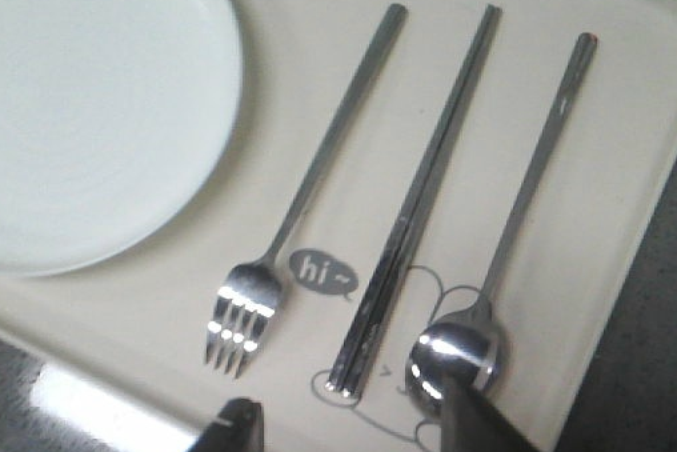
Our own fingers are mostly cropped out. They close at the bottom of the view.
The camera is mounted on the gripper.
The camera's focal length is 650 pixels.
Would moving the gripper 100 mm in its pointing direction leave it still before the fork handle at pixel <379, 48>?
Yep.
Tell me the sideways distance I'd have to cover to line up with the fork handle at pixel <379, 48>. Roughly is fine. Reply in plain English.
The side offset from the fingertips to the fork handle at pixel <379, 48> works out to 12 mm right.
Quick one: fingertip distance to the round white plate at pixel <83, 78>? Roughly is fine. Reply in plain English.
The round white plate lies roughly 254 mm from the fingertips.
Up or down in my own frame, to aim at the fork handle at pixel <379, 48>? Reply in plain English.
To aim directly at the fork handle at pixel <379, 48>, the end effector must shift, in its own camera frame, up.
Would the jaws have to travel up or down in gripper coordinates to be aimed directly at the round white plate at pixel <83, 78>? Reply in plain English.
For pointing at the round white plate at pixel <83, 78>, the required vertical shift in the gripper's frame is up.
